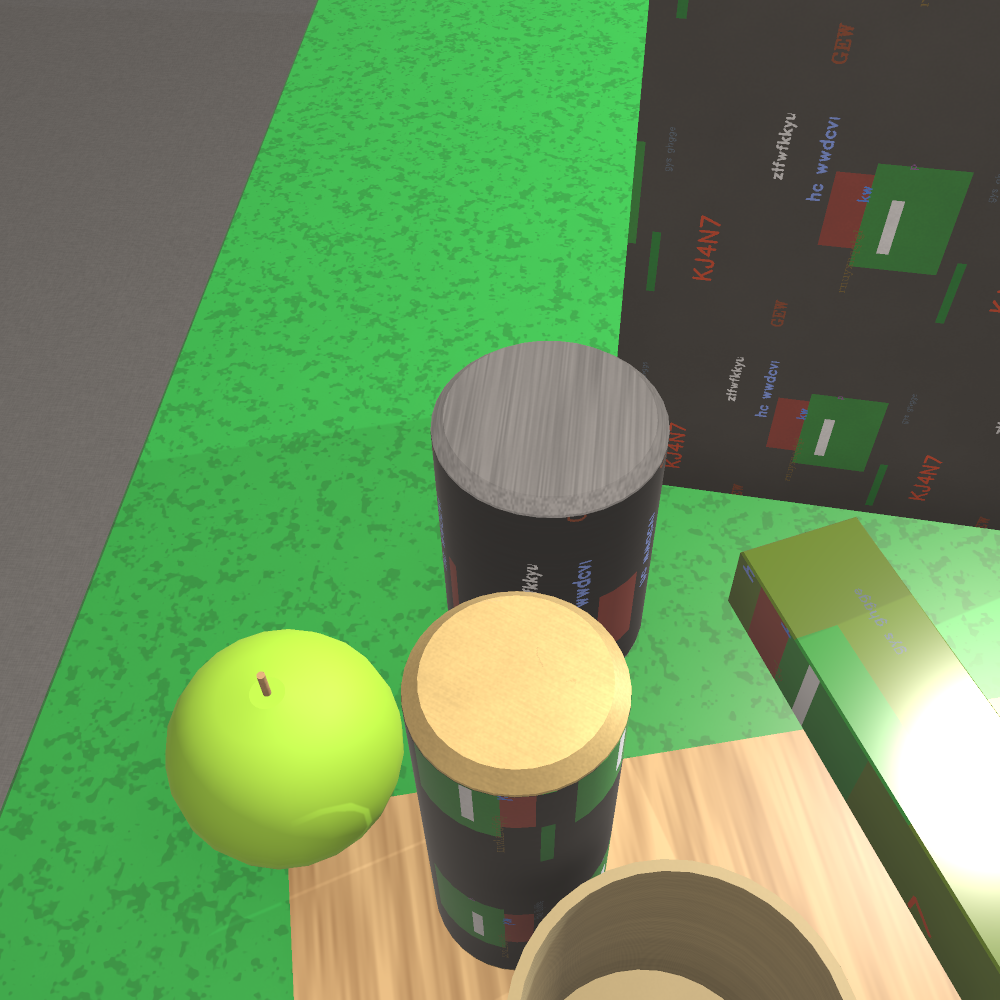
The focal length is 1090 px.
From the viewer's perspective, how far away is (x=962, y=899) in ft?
1.03

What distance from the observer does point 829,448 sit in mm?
423

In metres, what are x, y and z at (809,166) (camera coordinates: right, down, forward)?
(0.095, -0.102, 0.332)

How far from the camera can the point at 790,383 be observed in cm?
40.1

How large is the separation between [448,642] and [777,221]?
0.19 metres

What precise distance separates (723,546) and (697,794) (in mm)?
108

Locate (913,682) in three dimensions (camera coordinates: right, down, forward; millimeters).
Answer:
(136, 60, 359)

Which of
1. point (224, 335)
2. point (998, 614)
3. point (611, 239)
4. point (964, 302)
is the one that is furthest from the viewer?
point (611, 239)

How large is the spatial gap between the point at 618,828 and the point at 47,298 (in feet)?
5.11

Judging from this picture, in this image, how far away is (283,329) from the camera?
1.723 feet

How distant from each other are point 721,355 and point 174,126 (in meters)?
1.82

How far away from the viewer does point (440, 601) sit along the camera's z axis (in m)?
0.42

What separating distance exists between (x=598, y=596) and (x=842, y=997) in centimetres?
14.0

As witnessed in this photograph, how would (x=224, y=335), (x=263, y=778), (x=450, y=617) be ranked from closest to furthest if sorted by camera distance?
(x=450, y=617), (x=263, y=778), (x=224, y=335)

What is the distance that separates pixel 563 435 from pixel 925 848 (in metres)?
0.16

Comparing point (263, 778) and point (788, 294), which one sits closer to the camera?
point (263, 778)

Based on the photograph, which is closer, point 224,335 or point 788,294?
point 788,294

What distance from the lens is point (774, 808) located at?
14.43 inches

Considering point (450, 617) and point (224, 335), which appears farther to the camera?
point (224, 335)

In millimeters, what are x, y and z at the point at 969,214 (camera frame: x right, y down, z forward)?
(144, -88, 334)

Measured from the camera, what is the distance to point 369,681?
1.105ft

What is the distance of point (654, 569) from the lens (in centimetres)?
43.1

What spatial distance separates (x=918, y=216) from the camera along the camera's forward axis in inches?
13.32
